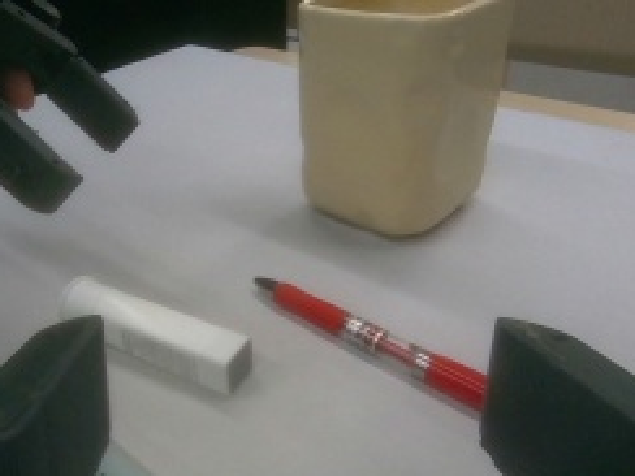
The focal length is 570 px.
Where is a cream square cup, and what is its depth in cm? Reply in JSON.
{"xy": [404, 58], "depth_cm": 24.2}
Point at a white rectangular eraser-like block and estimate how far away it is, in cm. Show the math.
Location: (196, 349)
Opposite edges: (145, 361), (165, 307)
Size in the image = sqrt((165 - 145)**2 + (361 - 307)**2) = 58 px
Real size ~ 2.5 cm
Distance = focal length * real size / size in the image = 570 * 2.5 / 58 = 24.6 cm
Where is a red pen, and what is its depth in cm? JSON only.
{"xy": [446, 375], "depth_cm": 21.6}
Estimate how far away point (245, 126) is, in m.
0.45
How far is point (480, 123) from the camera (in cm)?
28.7
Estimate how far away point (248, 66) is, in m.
0.57
